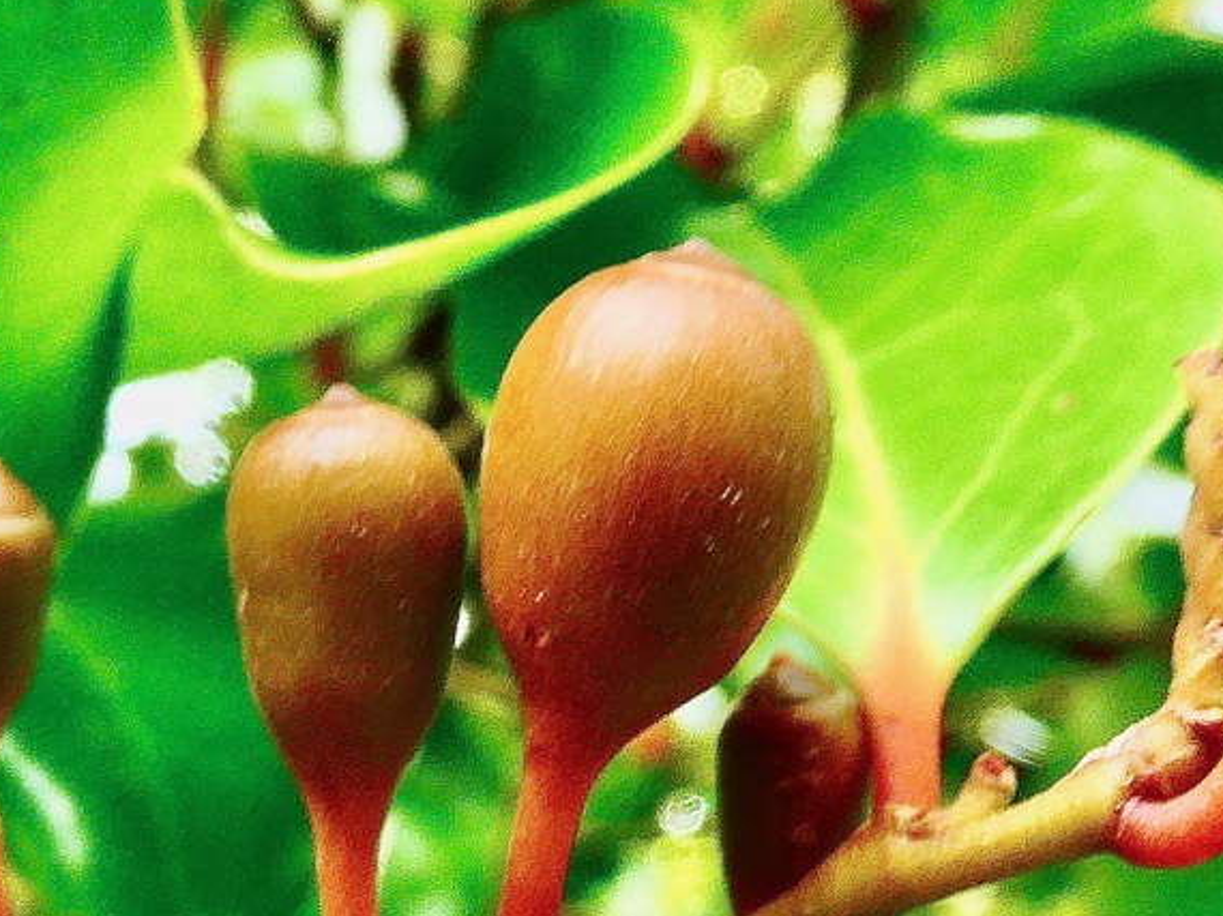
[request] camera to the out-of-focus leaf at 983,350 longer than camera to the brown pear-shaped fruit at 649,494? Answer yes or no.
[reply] Yes.
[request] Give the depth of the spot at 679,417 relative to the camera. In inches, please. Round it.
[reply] 3 in.
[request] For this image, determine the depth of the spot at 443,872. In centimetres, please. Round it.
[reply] 14 cm.
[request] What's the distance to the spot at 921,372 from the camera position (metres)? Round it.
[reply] 0.10 m.
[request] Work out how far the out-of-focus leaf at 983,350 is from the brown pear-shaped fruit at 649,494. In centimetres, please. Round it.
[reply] 4 cm.
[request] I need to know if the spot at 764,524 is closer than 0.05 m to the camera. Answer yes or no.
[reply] No.
